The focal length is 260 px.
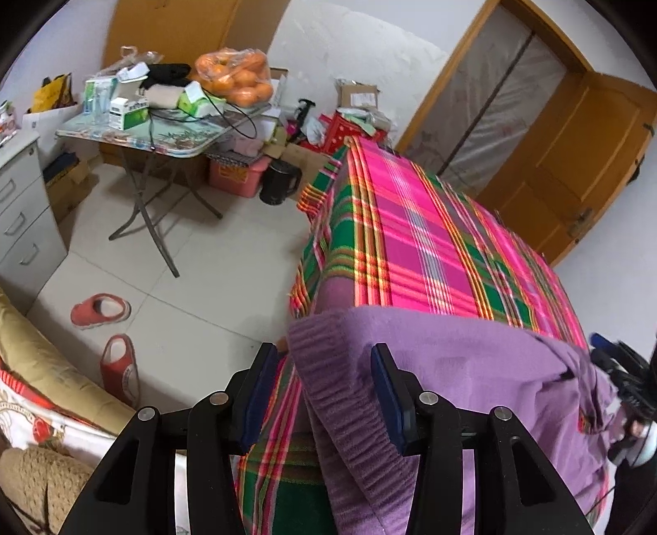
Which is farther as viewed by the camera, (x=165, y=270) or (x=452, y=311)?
(x=165, y=270)

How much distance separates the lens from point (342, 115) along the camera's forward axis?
3.737 ft

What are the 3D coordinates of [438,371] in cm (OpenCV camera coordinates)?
(6.7, 6.2, 13.6)

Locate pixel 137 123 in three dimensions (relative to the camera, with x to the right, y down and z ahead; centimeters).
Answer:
(-48.6, -38.1, 43.6)

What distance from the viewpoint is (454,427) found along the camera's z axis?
0.06 m

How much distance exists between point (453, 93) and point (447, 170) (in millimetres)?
619

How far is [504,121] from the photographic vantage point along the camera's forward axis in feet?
4.29

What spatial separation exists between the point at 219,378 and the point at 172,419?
0.77 m

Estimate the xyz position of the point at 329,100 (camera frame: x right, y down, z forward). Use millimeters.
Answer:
(6, -989, 1280)

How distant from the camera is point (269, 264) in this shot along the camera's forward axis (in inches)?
42.54

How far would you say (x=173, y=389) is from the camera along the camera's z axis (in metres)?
0.61

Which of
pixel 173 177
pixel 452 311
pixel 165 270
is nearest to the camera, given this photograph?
pixel 452 311

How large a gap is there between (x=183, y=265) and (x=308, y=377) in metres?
0.97

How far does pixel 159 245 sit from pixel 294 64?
1234mm

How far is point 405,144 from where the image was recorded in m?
1.40

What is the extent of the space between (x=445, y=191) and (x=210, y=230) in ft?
3.25

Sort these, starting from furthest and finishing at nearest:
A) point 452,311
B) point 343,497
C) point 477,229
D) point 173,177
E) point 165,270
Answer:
point 173,177, point 165,270, point 477,229, point 452,311, point 343,497

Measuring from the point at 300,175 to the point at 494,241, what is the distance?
45.31 inches

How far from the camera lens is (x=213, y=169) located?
118.6cm

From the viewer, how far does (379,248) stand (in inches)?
8.54

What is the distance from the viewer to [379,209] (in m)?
0.27

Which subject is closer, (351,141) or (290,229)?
(351,141)

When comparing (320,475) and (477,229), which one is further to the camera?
(477,229)
